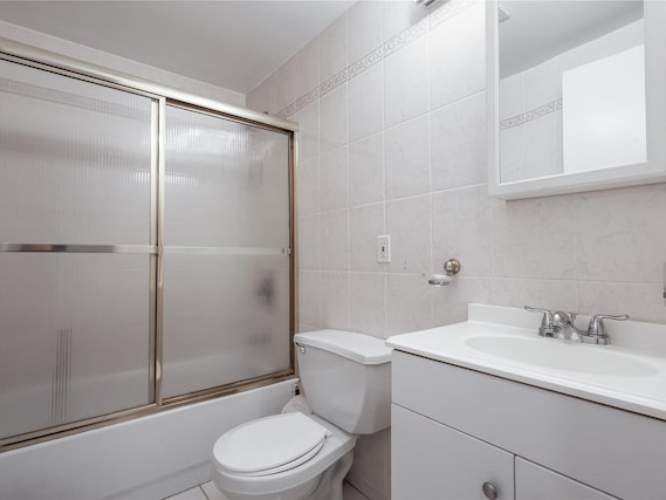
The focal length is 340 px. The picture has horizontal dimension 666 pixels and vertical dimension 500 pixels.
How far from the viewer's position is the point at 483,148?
112 centimetres

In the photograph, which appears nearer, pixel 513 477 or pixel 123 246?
pixel 513 477

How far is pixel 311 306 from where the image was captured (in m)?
1.86

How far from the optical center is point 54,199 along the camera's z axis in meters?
1.28

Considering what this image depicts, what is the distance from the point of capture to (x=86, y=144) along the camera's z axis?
1338 millimetres

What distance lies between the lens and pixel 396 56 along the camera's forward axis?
1.42 metres

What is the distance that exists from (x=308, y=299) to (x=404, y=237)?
2.44 ft

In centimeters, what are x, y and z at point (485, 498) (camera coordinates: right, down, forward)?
(30, 49, 68)

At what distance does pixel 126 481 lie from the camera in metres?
1.37

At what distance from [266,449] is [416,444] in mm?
597

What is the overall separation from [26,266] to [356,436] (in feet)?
4.56

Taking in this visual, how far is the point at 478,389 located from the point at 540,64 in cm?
92

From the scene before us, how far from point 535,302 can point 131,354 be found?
1.55 metres

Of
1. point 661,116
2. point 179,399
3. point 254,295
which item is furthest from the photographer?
point 254,295

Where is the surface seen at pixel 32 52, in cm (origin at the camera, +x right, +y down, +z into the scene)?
(-111, -73, 122)

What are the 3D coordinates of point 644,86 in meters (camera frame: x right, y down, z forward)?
(0.71, -0.38, 0.79)

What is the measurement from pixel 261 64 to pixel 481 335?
6.70 ft

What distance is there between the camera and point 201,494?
4.98 ft

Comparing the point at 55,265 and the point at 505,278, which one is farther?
the point at 55,265

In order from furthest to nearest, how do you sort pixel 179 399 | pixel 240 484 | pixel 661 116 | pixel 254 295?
1. pixel 254 295
2. pixel 179 399
3. pixel 240 484
4. pixel 661 116

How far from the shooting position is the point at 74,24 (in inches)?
68.4

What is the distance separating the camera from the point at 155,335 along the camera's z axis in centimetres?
149

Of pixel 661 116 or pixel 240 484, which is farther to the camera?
pixel 240 484
